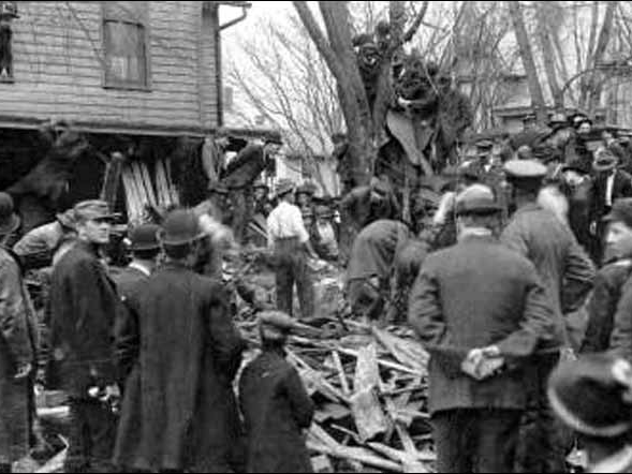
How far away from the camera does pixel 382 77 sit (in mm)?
14424

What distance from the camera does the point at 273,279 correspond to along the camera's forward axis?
18.2m

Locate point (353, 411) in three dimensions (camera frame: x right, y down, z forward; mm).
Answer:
(318, 1477, 9535)

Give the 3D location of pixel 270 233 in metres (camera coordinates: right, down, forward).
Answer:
(-0.66, -0.05, 16.41)

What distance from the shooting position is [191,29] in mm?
22863

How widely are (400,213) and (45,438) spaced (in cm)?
555

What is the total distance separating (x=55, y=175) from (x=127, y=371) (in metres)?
10.7

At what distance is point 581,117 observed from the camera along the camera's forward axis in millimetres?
13319

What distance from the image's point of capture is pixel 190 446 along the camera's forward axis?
768cm

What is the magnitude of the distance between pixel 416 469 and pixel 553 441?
140 cm

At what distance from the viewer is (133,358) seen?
306 inches

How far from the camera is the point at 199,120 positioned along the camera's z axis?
2288 centimetres

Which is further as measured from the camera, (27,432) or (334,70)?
(334,70)

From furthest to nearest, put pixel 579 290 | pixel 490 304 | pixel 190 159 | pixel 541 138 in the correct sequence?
pixel 190 159 > pixel 541 138 > pixel 579 290 > pixel 490 304

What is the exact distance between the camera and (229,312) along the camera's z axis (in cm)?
775

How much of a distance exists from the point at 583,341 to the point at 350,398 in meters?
2.65

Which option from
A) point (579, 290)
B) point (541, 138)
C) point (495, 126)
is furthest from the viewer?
point (495, 126)

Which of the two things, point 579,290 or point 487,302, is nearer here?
point 487,302

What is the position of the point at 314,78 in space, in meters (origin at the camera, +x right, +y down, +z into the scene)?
(-0.04, -5.49, 39.07)

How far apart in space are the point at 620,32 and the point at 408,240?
3.63 metres

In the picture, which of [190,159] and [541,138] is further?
[190,159]

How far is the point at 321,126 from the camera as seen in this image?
4257 centimetres

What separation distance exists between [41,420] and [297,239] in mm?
6443
